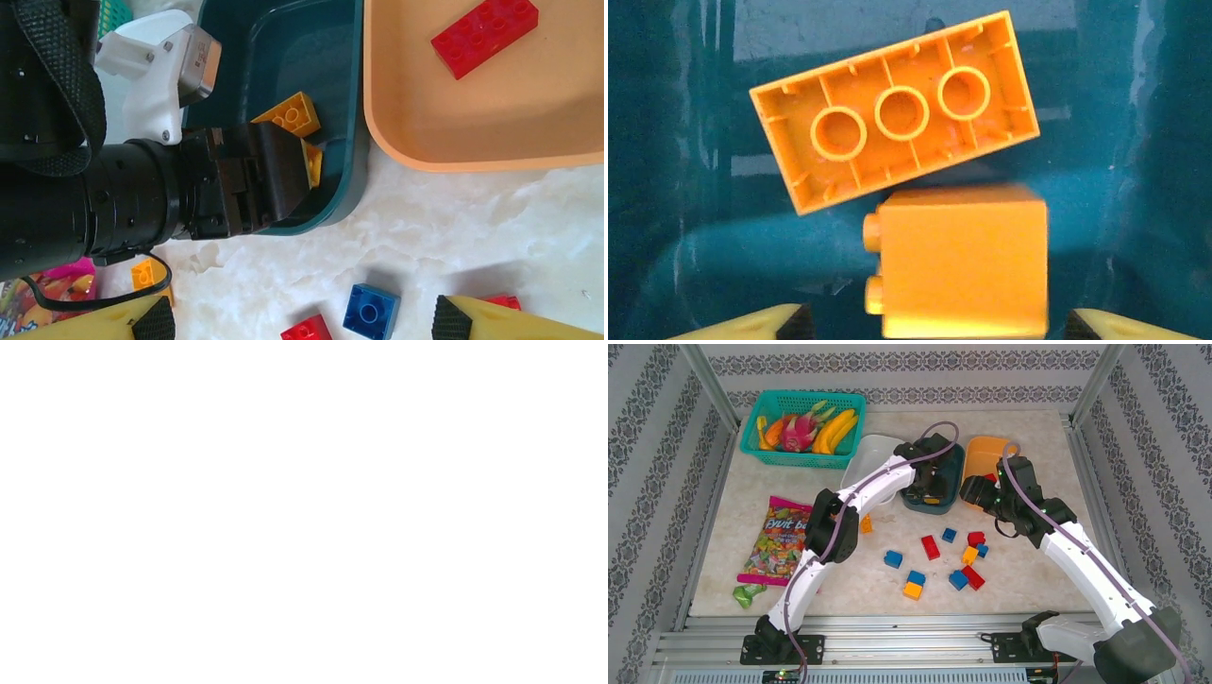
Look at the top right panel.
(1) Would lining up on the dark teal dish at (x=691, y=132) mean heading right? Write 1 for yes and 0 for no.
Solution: 0
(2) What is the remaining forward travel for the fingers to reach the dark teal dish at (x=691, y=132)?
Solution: 3.7 cm.
